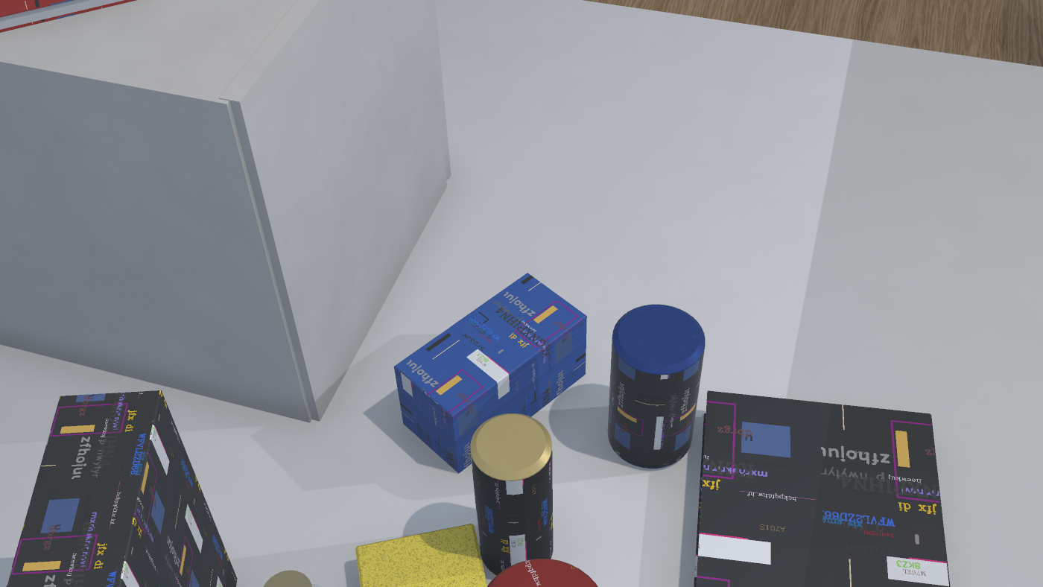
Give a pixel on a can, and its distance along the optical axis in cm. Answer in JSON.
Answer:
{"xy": [654, 384], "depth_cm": 81.0}

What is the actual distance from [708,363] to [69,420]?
51.1 cm

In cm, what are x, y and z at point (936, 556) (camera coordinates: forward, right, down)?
(79.6, 28.7, 18.2)

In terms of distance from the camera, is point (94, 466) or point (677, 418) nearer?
point (94, 466)

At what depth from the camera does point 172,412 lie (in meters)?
0.938

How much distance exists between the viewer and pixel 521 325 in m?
0.895

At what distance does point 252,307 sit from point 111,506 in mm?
244

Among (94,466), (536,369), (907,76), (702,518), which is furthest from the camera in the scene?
(907,76)

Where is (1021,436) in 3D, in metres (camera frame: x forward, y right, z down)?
(0.900, 0.390, 0.111)

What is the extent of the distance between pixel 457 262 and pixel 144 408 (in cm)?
42.6

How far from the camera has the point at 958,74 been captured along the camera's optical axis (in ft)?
4.009

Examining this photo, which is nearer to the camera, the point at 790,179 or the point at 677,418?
the point at 677,418

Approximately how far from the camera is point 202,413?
3.070ft

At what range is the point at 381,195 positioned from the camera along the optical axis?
0.954m

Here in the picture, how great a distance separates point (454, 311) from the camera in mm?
1006

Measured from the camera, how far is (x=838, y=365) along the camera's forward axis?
0.954 m

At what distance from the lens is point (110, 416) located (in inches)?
25.98

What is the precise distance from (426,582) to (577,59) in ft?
2.170
